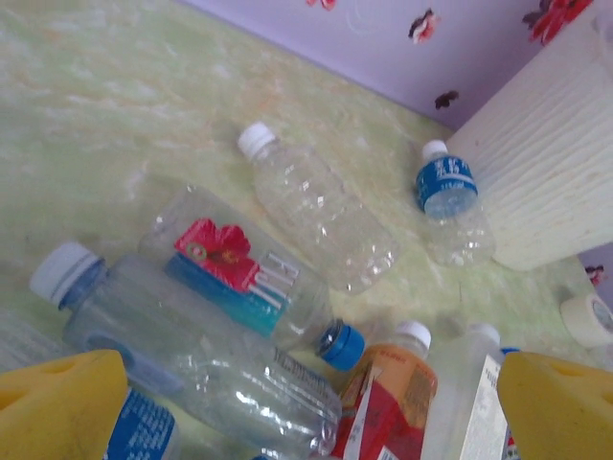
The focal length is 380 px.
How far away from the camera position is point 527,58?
1.873ft

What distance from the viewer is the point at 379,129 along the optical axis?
1.652 feet

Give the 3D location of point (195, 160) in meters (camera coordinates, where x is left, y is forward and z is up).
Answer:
(0.093, 0.318, 0.058)

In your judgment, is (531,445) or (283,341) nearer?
(531,445)

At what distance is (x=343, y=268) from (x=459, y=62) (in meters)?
0.441

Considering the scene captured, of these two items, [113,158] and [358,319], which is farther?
[358,319]

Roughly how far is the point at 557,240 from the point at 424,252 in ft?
0.528

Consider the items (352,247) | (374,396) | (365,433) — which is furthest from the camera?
(352,247)

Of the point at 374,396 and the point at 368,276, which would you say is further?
the point at 368,276

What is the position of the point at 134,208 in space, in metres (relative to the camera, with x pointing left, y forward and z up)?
(0.123, 0.268, 0.015)

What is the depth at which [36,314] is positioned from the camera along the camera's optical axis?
207mm

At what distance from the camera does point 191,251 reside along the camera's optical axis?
8.80 inches

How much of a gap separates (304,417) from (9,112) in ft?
0.909

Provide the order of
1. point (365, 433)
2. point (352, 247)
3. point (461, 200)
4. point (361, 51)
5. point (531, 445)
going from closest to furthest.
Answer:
point (531, 445)
point (365, 433)
point (352, 247)
point (461, 200)
point (361, 51)

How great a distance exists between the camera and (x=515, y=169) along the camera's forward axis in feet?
1.372

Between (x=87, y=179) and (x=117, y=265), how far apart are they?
10.2 centimetres

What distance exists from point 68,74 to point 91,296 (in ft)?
0.680

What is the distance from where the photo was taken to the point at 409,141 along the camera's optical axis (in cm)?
53.2

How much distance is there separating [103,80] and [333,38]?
31.8 cm

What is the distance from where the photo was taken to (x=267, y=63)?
0.443m

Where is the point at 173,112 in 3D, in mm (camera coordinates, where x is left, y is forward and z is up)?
(117, 331, 103)

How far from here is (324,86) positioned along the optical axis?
484 mm

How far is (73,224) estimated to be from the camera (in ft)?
0.790
